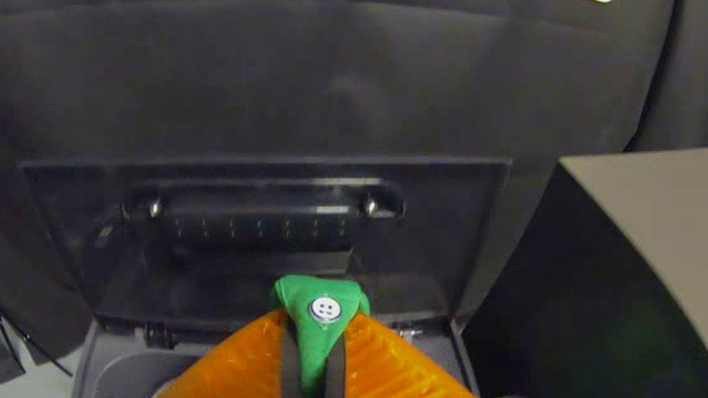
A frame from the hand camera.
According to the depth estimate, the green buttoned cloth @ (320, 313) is 0.129 metres from the camera.
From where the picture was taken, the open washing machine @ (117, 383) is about 0.305 metres away.
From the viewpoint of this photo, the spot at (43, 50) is 0.440 metres away.
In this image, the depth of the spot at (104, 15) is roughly 0.444 metres.
